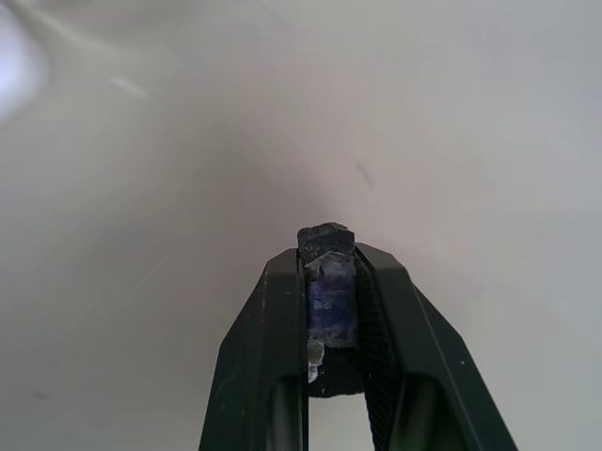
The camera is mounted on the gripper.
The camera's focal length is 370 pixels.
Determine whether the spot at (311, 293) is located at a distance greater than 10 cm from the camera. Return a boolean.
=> False
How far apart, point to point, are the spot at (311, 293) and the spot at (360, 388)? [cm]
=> Approx. 2.3 cm
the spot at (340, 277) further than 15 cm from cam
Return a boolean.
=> False
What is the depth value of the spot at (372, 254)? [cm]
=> Approx. 8.4 cm
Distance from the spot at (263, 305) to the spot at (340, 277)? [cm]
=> Approx. 2.1 cm
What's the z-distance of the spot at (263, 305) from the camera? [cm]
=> Approx. 6.8 cm
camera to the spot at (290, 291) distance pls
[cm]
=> Approx. 7.0 cm
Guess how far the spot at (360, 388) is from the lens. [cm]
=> Approx. 7.9 cm
